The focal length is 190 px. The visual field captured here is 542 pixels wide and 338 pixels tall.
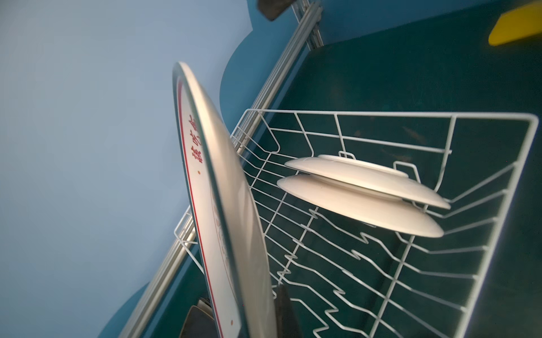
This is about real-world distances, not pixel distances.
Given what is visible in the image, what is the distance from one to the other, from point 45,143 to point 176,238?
0.27 m

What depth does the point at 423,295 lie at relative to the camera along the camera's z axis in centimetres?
23.7

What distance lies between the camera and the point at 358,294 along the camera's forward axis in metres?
0.09

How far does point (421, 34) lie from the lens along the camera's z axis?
1.340 feet

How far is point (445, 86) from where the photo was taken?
1.098ft

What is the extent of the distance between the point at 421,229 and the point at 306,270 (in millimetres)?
218

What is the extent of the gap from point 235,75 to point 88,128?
0.33 metres

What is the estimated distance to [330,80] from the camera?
50.3cm

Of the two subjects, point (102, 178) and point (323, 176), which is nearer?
point (323, 176)

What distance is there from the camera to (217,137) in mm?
63

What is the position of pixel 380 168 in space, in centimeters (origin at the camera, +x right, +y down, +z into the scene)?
(10.6, -1.7, 17.6)

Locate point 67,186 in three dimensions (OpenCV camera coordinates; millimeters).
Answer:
(-348, -3, 330)

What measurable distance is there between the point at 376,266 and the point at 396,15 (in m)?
0.56

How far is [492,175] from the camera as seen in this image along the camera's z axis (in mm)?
254

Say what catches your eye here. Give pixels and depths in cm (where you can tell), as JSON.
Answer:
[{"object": "white wire dish rack", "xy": [410, 114]}, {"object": "round plate", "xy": [223, 205], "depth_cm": 5.6}]

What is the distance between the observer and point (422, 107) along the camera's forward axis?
342 mm

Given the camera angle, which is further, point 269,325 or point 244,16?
point 244,16

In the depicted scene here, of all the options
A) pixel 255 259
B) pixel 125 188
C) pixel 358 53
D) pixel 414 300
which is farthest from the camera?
pixel 358 53
